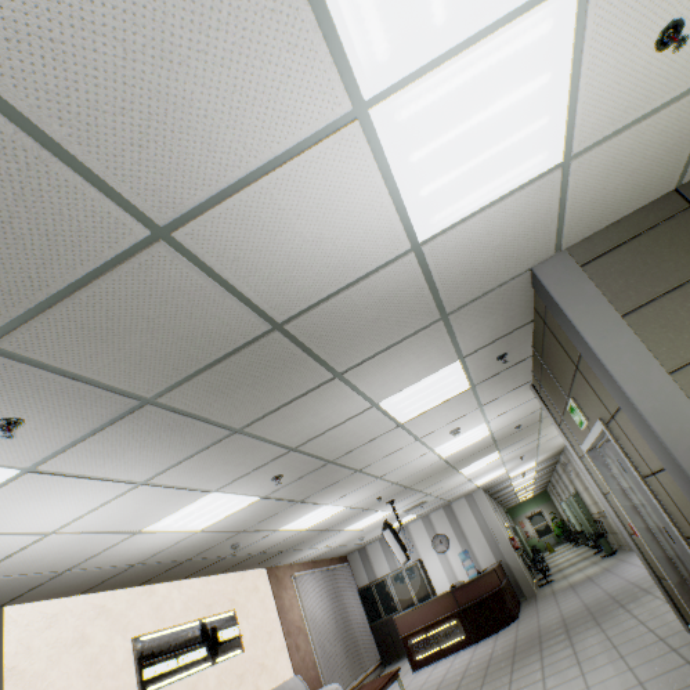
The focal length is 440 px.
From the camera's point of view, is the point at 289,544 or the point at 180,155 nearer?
the point at 180,155

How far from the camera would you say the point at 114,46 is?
141 cm

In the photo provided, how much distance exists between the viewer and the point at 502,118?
2.10 m

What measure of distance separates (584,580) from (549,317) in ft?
34.9

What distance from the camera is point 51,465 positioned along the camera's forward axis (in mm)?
3248

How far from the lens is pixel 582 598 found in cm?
895

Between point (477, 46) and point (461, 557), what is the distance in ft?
47.2

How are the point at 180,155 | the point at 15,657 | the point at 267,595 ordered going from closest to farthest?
the point at 180,155
the point at 15,657
the point at 267,595

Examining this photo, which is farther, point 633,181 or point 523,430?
point 523,430

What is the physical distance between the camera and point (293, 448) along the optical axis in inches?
187

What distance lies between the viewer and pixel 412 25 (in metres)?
1.63

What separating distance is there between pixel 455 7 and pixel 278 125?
0.78 metres

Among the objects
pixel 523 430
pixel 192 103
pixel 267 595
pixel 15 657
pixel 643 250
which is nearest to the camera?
pixel 192 103

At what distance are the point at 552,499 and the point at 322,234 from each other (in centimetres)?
3132

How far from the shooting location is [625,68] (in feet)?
6.91

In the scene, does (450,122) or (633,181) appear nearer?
(450,122)

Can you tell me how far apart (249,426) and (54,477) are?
141 cm

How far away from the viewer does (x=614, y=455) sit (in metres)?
4.74

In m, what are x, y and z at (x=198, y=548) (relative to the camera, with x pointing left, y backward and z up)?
(2.11, -6.60, -2.97)

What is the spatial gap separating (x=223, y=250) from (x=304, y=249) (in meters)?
0.42

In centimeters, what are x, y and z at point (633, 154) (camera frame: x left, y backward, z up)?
(-183, -268, 121)

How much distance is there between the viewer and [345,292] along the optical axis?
2.80 metres

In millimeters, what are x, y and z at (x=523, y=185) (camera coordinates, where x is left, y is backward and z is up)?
(-1073, -2581, 950)
